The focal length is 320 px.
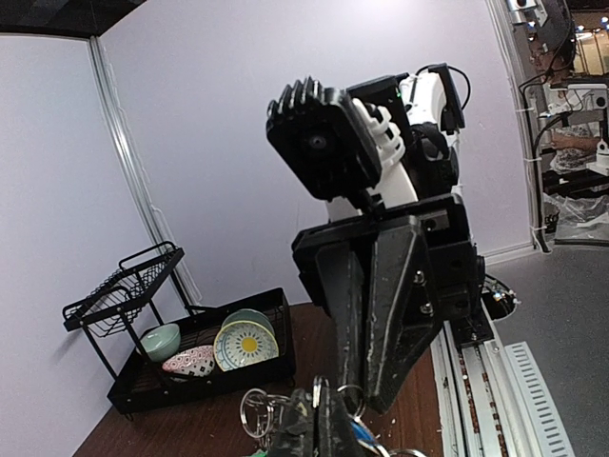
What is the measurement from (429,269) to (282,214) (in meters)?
0.674

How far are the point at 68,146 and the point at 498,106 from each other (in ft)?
3.430

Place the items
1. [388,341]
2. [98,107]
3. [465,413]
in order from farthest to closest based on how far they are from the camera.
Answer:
[98,107], [465,413], [388,341]

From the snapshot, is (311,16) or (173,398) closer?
(173,398)

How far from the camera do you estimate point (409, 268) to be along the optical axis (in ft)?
0.434

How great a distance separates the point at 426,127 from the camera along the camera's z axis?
11.12 inches

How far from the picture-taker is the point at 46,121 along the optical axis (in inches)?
22.27

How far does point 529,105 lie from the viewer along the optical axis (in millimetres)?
549

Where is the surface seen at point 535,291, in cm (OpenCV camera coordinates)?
(43.7, 10.7, 52.2)

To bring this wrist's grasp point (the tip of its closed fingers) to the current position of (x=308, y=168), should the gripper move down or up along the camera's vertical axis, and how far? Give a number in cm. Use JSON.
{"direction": "up", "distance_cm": 8.2}

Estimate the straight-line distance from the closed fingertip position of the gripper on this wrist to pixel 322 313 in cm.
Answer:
65.7

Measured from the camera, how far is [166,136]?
2.586 ft

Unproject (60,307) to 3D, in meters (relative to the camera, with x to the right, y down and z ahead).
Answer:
(-0.558, 0.155, 0.542)

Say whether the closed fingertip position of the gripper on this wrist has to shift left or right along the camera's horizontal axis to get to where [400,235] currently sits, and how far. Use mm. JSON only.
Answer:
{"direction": "right", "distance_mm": 39}

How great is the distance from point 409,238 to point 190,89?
2.581 feet

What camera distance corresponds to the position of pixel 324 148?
128 millimetres

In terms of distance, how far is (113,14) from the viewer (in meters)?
2.277

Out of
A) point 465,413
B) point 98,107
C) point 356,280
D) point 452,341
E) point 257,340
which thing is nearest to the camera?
point 356,280

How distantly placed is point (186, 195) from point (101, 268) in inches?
12.21

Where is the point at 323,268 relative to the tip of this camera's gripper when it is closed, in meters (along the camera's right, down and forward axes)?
(0.004, -0.037, 0.061)

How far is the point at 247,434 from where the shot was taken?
1.449 feet

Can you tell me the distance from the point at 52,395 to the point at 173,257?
418 mm

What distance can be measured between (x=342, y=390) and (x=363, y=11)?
738mm

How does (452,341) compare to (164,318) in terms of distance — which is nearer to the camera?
(452,341)

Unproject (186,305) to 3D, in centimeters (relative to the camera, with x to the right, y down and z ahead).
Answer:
(-32.1, 17.1, 75.6)

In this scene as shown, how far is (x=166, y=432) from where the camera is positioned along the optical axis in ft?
1.569

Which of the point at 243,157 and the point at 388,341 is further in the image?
the point at 243,157
